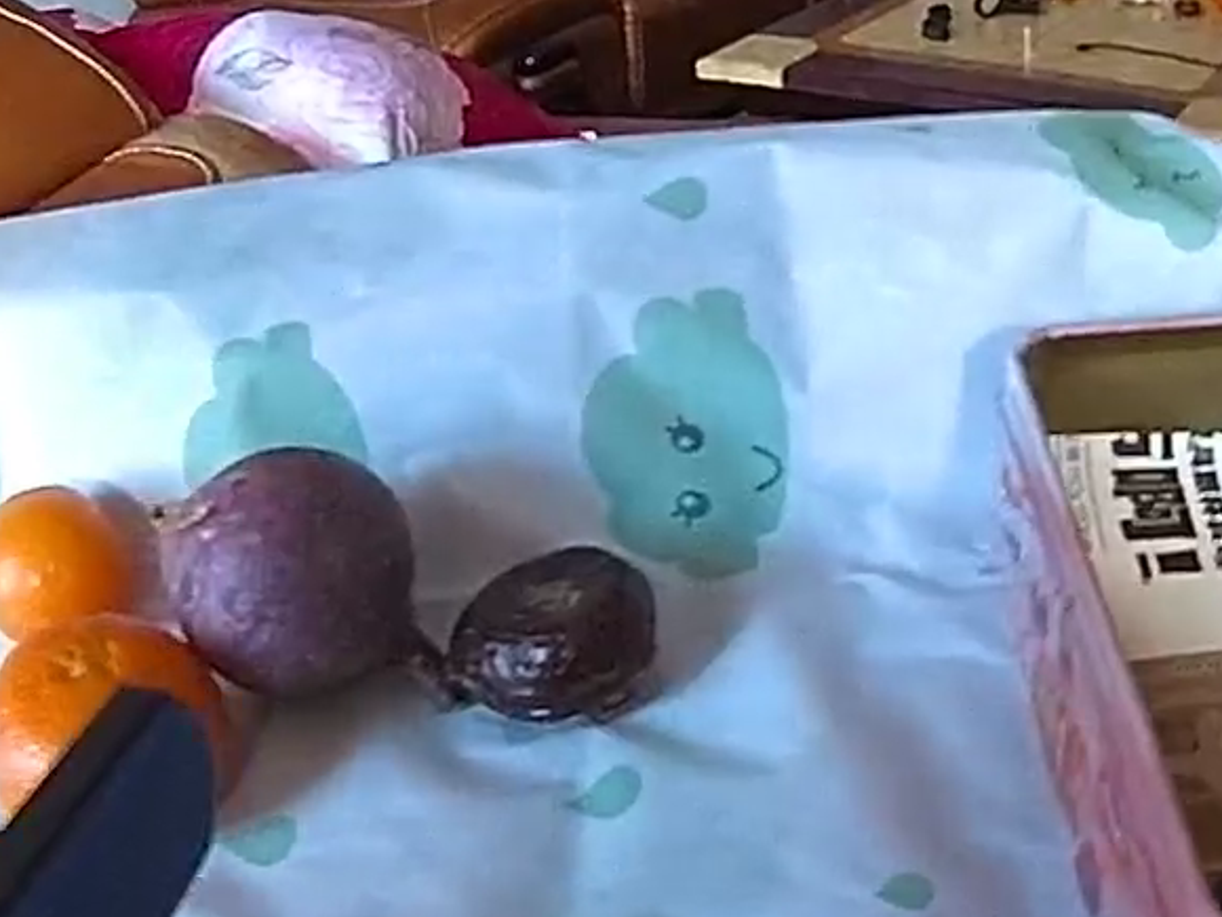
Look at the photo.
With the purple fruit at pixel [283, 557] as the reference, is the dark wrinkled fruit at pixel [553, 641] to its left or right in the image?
Right

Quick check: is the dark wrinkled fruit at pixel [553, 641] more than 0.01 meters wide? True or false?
True

